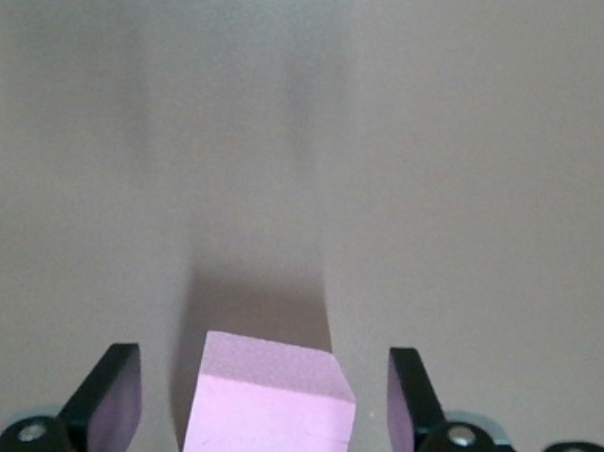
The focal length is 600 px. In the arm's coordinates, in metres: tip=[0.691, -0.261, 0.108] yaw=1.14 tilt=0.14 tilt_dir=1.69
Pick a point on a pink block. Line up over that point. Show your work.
Pink block: at (274, 404)
Where the gripper would land: (250, 296)
Offset right in the picture: about 0.005 m
Offset up in the picture: about -0.026 m
Picture right, in the arm's axes = (cos(yaw), sin(yaw)) = (cos(1.14), sin(1.14)) = (0.418, 0.909)
Picture up, in the arm's axes = (-sin(yaw), cos(yaw)) = (-0.909, 0.418)
Move = offset right * picture right + offset up * picture up = 0.005 * (0.418, 0.909) + (-0.026) * (-0.909, 0.418) = (0.026, -0.006) m
Goal = tip + move = (0.691, -0.261) + (0.026, -0.006) = (0.717, -0.267) m
Distance to move = sqrt(0.026^2 + (-0.006)^2) = 0.027 m
Lined up before the move (within 0.02 m)? 0.027 >= 0.02, so no
